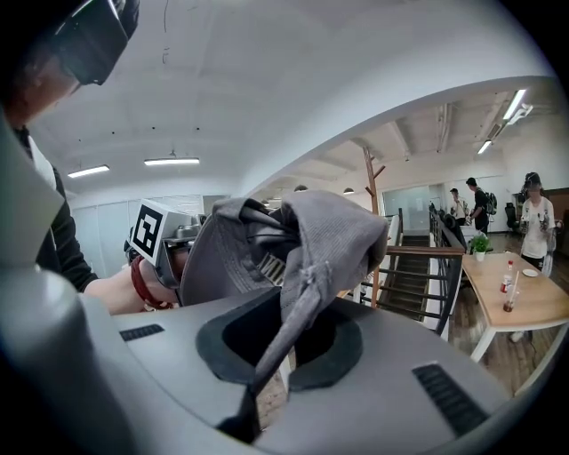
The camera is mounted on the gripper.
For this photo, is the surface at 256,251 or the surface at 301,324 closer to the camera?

the surface at 301,324

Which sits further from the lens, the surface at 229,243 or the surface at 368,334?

the surface at 229,243

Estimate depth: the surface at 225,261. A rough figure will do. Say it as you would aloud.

five inches

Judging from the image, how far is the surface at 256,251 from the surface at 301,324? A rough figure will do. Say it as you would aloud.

three inches

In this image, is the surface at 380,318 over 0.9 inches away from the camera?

yes

